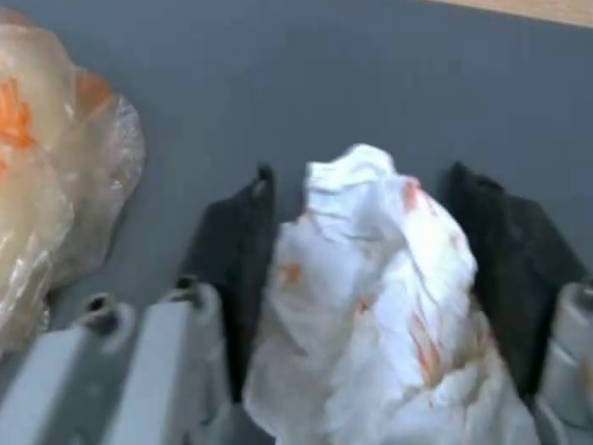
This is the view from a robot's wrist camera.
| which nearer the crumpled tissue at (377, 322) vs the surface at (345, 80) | The crumpled tissue at (377, 322). |
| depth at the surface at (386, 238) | 10.4 cm. |
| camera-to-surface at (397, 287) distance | 9.4 cm. |
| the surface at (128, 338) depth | 7.8 cm. |
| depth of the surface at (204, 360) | 8.0 cm. |
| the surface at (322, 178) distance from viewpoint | 11.8 cm. |
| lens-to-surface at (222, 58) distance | 16.0 cm. |
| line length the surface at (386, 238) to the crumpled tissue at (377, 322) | 1.9 cm. |
